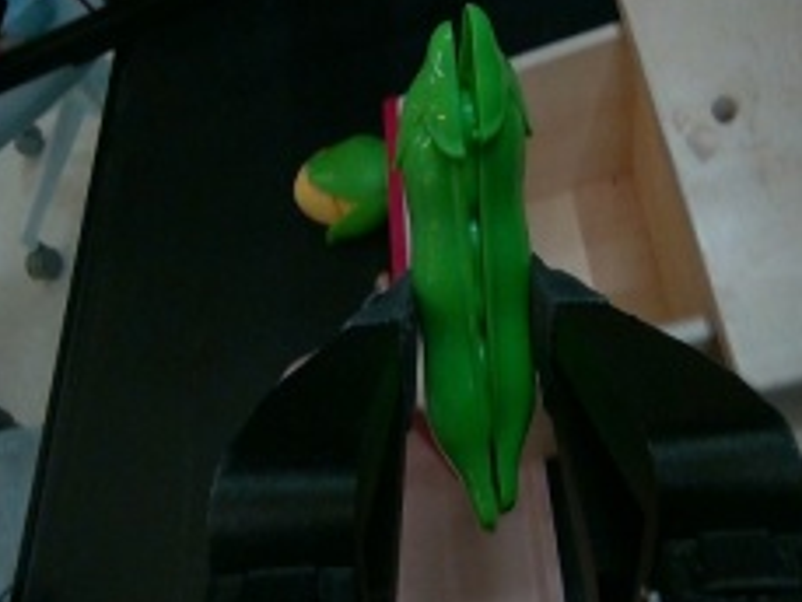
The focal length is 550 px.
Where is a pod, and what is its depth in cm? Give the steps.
Pixel: (464, 243)
Opposite edges: (412, 266), (532, 265)
Apparent size = √((532 − 412)² + (266 − 265)²) = 120 px
Actual size ≈ 2.7 cm
Distance = focal length × actual size / apparent size = 550 × 2.7 / 120 = 12.4 cm
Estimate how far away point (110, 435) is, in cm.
34.8
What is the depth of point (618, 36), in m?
0.24
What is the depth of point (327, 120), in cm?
40.7
